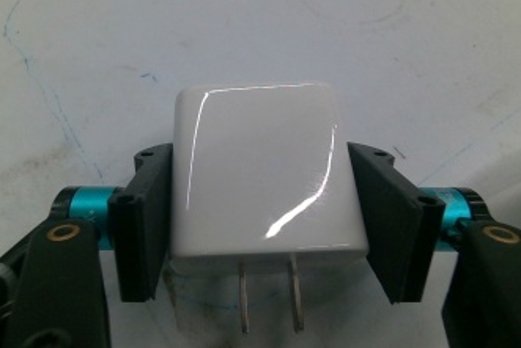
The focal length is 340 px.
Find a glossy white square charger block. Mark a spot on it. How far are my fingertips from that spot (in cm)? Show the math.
Where the fingertips would meet: at (259, 189), depth ≈ 11.4 cm
Glossy white square charger block: at (265, 203), depth ≈ 7.9 cm
Forward = object depth − fingertip depth = 7.9 − 11.4 = -3.5 cm
Right of the fingertips ≈ -0.1 cm
Down from the fingertips ≈ 0.1 cm
Straight-line distance = √(forward² + right² + down²) = √((-3.5)² + (-0.1)² + 0.1²) = 3.5 cm
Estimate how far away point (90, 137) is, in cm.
12.2
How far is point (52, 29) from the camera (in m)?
0.148
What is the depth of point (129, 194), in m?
0.071
